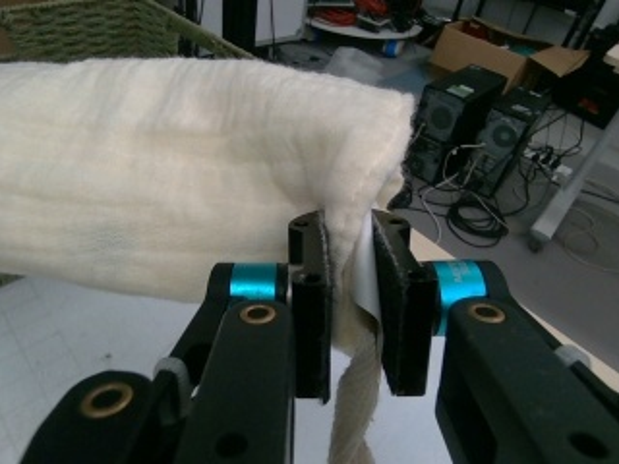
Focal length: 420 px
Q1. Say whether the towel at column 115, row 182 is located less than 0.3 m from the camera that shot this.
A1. yes

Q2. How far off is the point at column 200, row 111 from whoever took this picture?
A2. roughly 12.6 cm

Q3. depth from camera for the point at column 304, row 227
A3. roughly 9.6 cm

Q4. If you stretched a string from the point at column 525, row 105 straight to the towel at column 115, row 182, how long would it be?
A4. roughly 170.1 cm

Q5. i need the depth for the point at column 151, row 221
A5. roughly 12.4 cm

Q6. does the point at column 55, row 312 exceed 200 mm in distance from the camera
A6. yes

